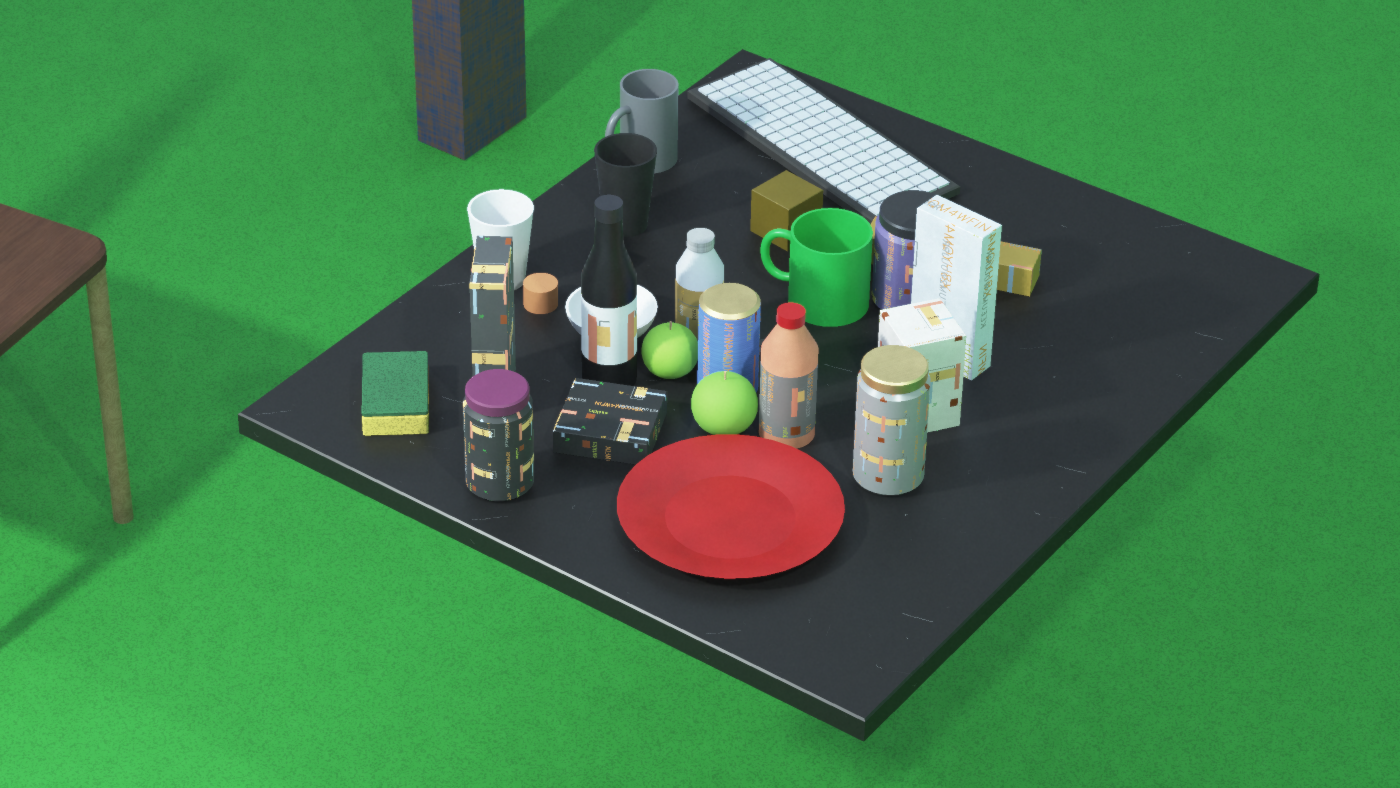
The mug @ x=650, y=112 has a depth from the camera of 4.00 m.
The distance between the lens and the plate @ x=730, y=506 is 3.55 m.
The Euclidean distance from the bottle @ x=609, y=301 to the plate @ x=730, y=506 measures 0.26 m.
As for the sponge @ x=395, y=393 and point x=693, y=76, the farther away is point x=693, y=76.
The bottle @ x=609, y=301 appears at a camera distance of 3.63 m.
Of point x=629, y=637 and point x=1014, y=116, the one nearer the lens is point x=629, y=637.
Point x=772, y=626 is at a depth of 3.40 m.
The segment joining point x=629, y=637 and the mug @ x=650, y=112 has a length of 0.88 m.
